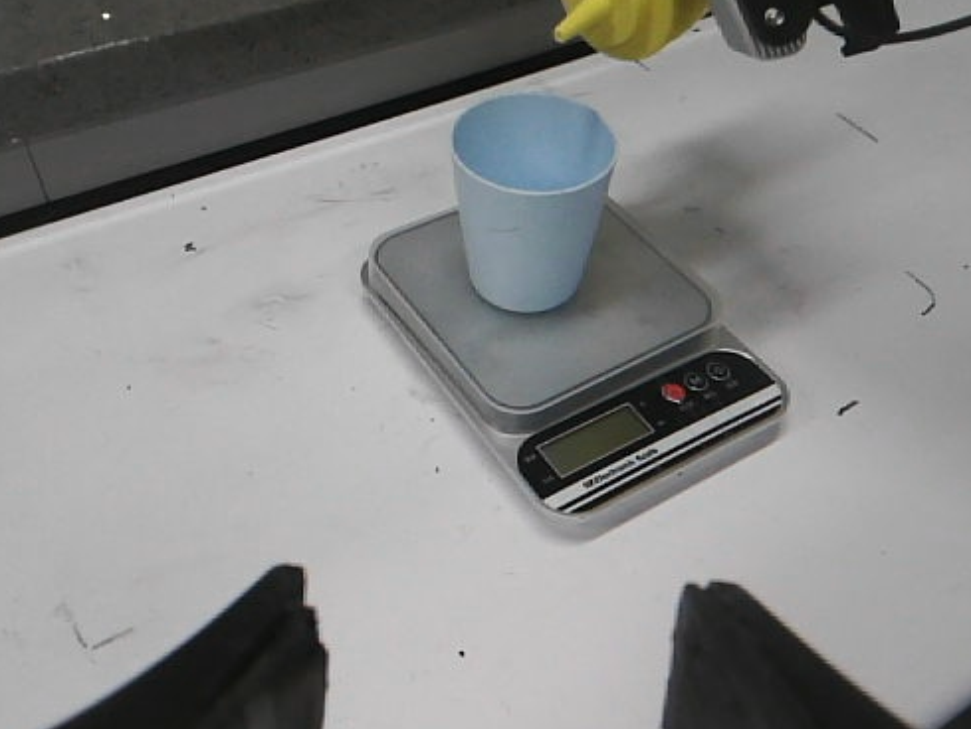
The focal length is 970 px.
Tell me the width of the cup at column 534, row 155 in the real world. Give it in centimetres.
6.4 centimetres.
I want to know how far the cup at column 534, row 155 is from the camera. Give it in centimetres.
46.6 centimetres.
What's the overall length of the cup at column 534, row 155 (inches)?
4.0 inches.
